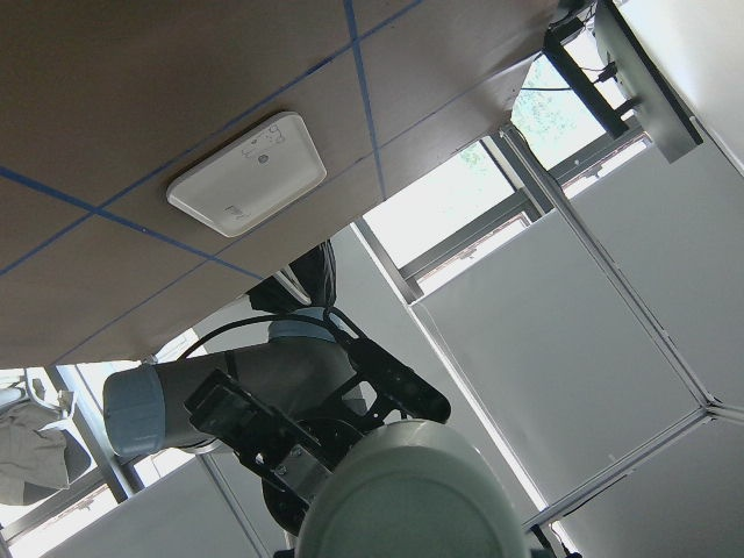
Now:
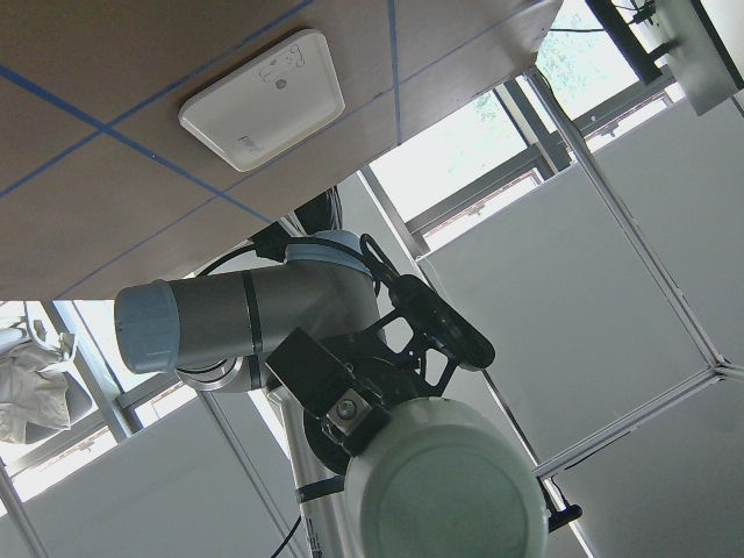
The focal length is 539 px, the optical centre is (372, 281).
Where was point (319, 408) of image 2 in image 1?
moved
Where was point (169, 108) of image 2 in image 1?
[157, 188]
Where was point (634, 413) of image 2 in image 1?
[628, 456]
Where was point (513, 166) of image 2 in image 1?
[502, 210]
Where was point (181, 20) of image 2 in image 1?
[165, 114]
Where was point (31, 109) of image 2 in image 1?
[27, 200]
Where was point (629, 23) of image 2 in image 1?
[594, 82]
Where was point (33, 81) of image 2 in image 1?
[28, 176]
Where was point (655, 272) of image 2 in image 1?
[639, 314]
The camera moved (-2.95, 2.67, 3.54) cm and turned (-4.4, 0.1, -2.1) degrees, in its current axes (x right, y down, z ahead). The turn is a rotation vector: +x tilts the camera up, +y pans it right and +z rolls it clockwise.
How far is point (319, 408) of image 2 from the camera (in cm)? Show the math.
Match in image 1: it moved, so can't triangulate
Depth by eye: about 26.3 cm
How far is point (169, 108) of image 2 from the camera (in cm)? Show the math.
Match in image 1: (157, 188)
Lens distortion: small
With the camera's turn undone = (157, 188) rotated by (4.4, -0.1, 2.1) degrees = (157, 137)
Disparity in y = 137 - 108 = 29 px
Pixels from centre = 137 - 281 = -144 px
Depth = (focal length * move down - pixels from centre * move ahead) / disparity = (539 * 2.67 - (-144) * 3.54) / 29 = (1439.13 - (-509.76)) / 29 = 1948.89 / 29 = 67.2 cm
